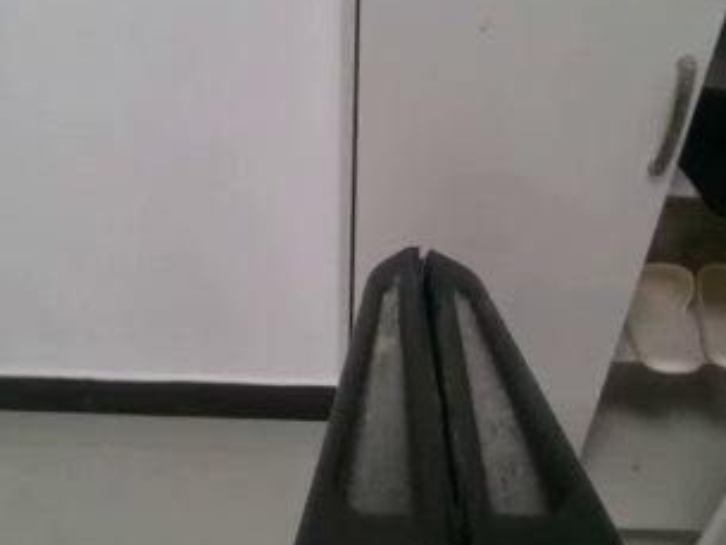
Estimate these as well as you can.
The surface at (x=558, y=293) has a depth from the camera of 0.667 m.
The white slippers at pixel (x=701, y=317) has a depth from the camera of 0.843 m.
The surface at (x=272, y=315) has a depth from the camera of 1.045 m.
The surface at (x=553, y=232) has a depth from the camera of 0.623 m.
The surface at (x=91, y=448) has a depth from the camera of 1.108 m.
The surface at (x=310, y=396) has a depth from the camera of 1.127 m.
